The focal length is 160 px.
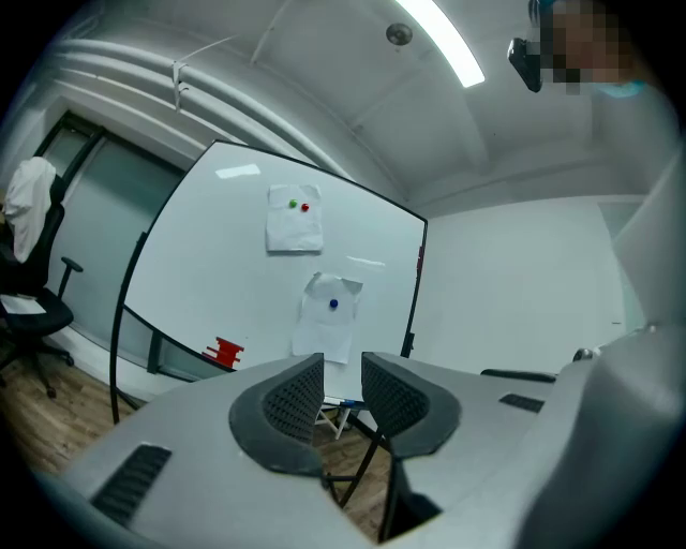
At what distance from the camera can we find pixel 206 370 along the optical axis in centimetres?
42.1

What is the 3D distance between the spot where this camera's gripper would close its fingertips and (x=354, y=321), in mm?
488

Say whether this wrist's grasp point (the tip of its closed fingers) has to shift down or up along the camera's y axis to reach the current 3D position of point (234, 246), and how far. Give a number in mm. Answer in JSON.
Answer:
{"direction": "up", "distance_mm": 154}

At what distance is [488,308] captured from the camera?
1056 millimetres

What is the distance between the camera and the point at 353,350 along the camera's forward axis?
0.558 m

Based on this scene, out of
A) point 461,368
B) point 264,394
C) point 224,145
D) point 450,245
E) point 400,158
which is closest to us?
point 264,394

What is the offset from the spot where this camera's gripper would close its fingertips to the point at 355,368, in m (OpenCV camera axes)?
(0.032, 0.296, 0.436)

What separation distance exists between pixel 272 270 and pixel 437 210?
211.5 centimetres

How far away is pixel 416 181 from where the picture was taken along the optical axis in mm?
2189

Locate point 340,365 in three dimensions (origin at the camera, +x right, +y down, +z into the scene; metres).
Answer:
(-0.015, 0.328, 0.534)

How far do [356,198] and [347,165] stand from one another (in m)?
1.408

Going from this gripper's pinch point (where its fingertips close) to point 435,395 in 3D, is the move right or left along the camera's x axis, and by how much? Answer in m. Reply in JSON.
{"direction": "right", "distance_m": 0.028}

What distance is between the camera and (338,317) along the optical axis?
56.8 cm

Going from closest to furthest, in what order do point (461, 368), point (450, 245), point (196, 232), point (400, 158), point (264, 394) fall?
point (264, 394) → point (196, 232) → point (461, 368) → point (450, 245) → point (400, 158)

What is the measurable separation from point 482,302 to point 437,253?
2.350 feet

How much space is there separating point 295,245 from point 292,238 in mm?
28

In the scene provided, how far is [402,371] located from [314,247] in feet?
1.821

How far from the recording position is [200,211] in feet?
1.623

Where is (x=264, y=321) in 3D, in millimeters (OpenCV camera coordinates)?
(-268, 159, 497)

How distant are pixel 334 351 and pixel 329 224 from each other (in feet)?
1.583

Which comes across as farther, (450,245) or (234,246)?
(450,245)

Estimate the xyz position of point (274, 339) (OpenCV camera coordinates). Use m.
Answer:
(-0.232, 0.219, 0.494)

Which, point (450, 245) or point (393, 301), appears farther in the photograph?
point (450, 245)

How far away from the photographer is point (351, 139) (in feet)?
5.746

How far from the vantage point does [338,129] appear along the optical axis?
1619 millimetres

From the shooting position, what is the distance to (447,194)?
5.968 feet

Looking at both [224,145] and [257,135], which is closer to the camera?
[224,145]
